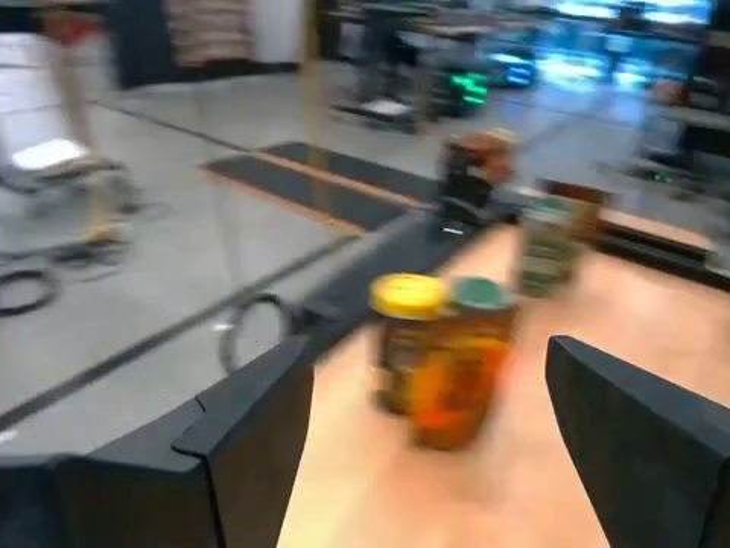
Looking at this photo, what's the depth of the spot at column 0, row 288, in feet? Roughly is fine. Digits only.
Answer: 6
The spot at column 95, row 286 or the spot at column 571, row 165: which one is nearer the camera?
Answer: spot at column 95, row 286
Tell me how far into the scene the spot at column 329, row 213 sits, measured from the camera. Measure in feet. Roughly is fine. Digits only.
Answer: 9
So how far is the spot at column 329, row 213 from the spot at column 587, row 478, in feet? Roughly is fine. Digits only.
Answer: 9
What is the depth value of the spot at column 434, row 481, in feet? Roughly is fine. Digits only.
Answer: 1
